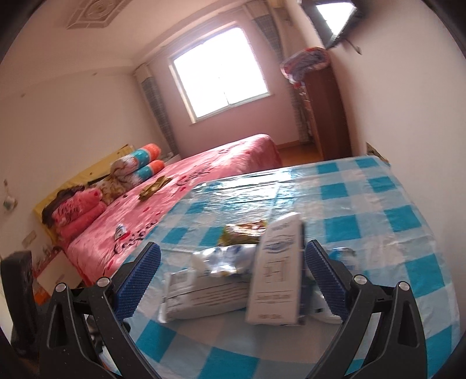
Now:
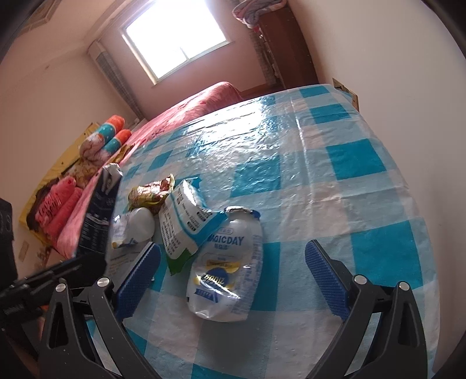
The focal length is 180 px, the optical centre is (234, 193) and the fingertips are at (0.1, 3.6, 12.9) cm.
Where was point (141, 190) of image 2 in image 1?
[239, 229]
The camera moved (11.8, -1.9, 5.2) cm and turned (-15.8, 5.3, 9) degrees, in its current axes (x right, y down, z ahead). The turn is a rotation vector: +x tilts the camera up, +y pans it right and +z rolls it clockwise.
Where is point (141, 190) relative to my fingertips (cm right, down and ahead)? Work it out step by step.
Same point in image 1: (239, 229)
Lens distortion: too large to triangulate
Depth ≈ 23.3 cm
Right of the camera ≈ -13.4 cm
Down from the camera ≈ -0.3 cm
From the fingertips = (right, down, depth) - fingertips = (-13.4, -0.3, 23.3) - (0.1, 3.6, 12.9) = (-13.5, -3.9, 10.4) cm
Is that point where the fingertips would close? no
